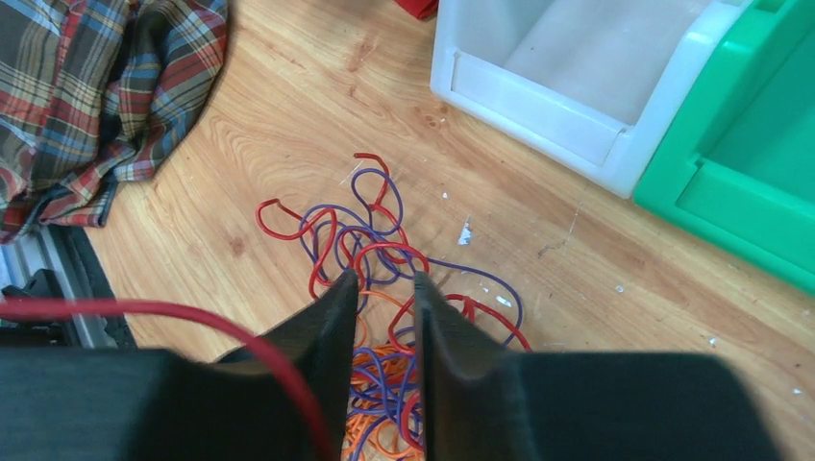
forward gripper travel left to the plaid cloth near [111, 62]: 23.8cm
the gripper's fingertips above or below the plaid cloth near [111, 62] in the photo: below
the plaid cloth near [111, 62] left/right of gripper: left
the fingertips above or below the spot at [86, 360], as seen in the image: above
